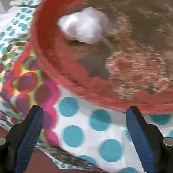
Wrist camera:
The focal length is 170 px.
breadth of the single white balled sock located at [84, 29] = 2.6 in
